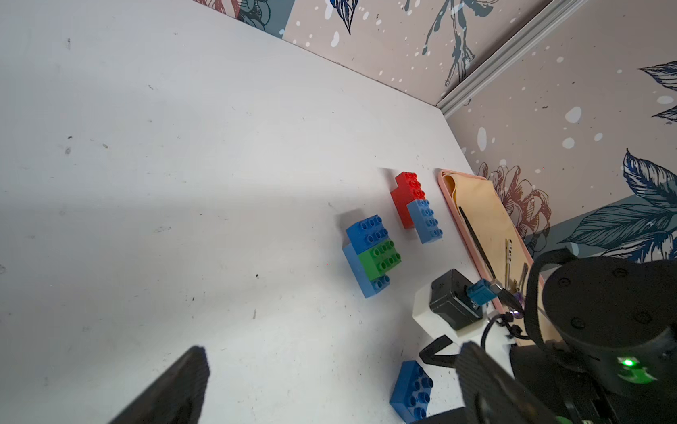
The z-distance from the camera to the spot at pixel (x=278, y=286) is 274 mm.
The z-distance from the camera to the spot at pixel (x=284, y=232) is 305 mm.
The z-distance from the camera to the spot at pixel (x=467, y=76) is 835 mm.
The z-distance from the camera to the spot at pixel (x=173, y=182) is 254 mm.
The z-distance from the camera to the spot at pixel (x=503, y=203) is 772 mm.
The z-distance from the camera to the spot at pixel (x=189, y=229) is 245 mm.
